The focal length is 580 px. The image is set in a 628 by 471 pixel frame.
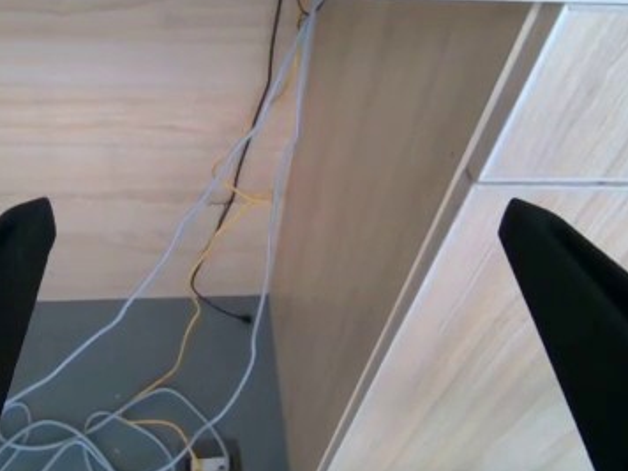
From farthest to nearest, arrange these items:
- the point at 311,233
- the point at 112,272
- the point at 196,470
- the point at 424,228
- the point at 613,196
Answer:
1. the point at 112,272
2. the point at 196,470
3. the point at 311,233
4. the point at 424,228
5. the point at 613,196

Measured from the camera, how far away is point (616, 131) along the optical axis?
37.4 cm

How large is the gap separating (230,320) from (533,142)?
38.90 inches

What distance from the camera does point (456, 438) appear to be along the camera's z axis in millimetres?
745

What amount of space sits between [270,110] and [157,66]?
19.1 centimetres

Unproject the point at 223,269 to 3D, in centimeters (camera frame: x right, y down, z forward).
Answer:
(-19.8, 7.4, 124.6)

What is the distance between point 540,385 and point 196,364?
0.741 metres

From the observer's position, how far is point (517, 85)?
34.7 centimetres

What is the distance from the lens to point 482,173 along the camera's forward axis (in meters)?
0.391

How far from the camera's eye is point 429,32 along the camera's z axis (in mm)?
485

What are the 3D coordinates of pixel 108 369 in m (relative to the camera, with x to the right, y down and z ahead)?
(-0.426, 0.279, 1.165)

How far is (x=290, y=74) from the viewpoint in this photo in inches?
34.70

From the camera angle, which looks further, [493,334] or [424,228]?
[493,334]

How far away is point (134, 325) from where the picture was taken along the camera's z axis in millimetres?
1235

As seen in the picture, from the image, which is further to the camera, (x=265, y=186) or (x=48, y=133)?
(x=265, y=186)

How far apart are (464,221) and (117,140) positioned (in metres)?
0.706

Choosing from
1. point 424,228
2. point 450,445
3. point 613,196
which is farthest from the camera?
point 450,445

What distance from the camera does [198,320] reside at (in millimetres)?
1265

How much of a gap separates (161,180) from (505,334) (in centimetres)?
68.8

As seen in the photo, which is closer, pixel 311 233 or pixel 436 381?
pixel 436 381

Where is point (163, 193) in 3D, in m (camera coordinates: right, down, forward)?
(-0.282, -0.077, 1.065)

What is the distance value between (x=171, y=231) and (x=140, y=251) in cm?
8.9

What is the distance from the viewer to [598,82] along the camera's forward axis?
34.3 centimetres
